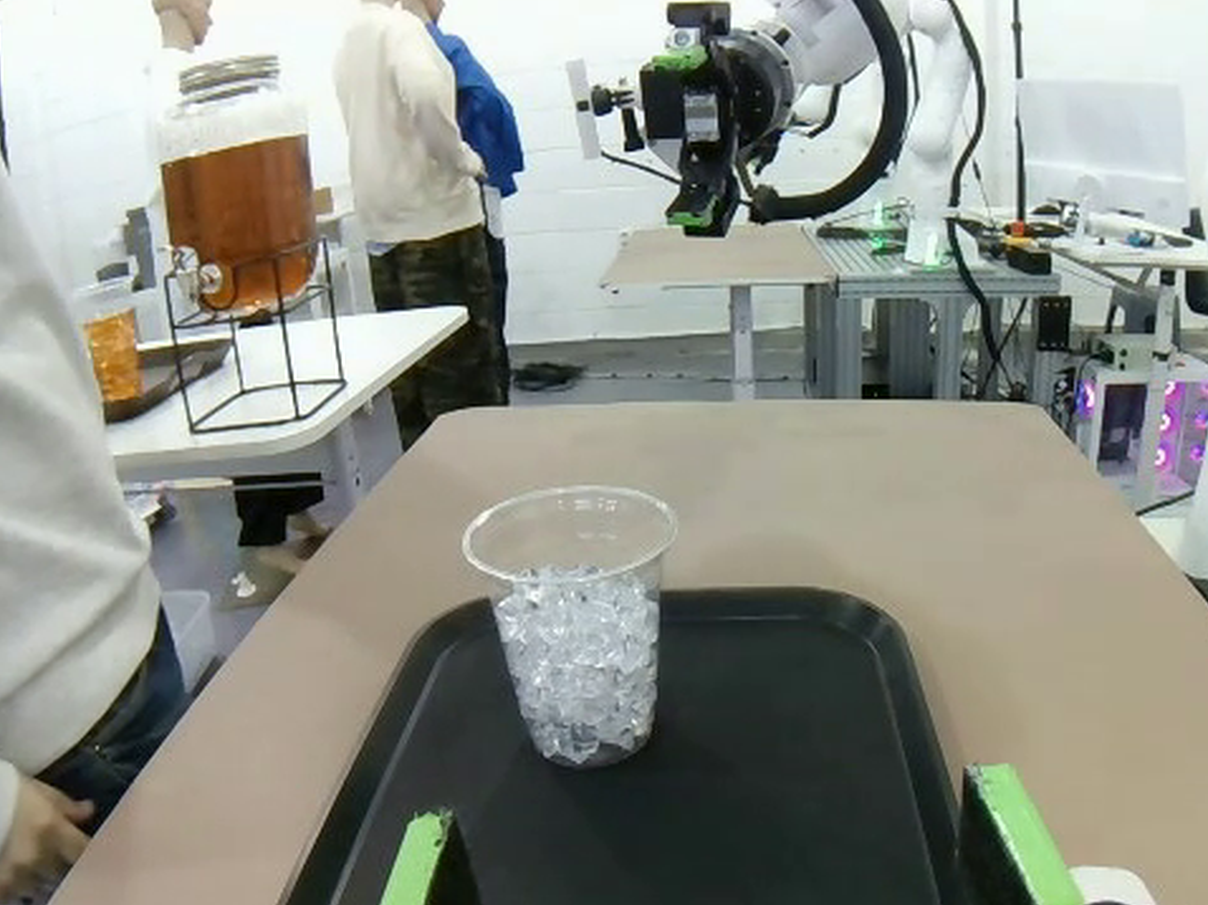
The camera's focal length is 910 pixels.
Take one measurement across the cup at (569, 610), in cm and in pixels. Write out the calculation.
True size ≈ 12.8 cm
Endpoints: (569, 486), (569, 764)
Size in pixels = 764 - 486 = 278 px
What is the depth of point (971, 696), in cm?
45.0
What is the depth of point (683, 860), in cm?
35.5
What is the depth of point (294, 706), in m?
0.45
